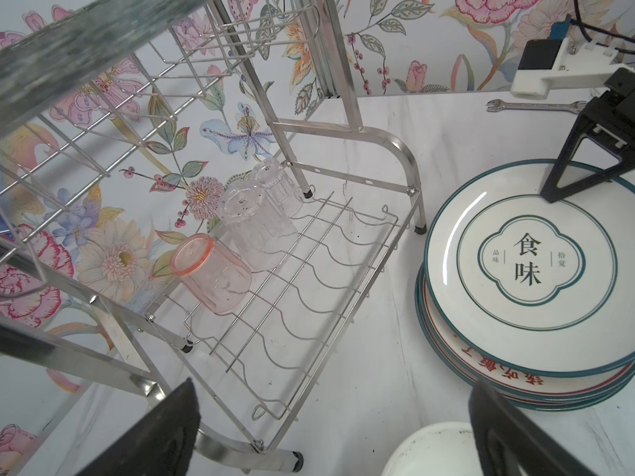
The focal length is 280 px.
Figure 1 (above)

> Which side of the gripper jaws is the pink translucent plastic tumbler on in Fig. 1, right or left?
left
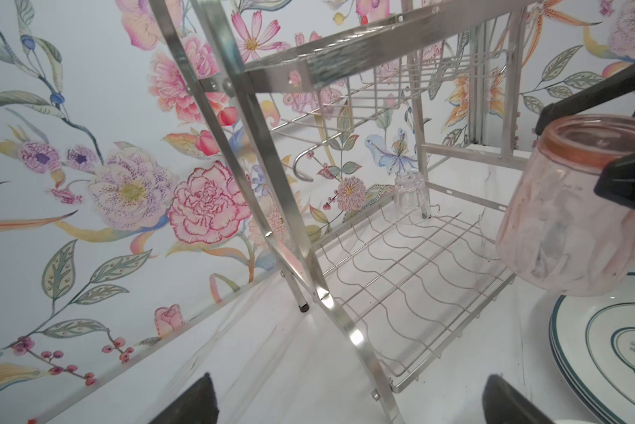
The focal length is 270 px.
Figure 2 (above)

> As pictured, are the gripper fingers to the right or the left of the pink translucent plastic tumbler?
left
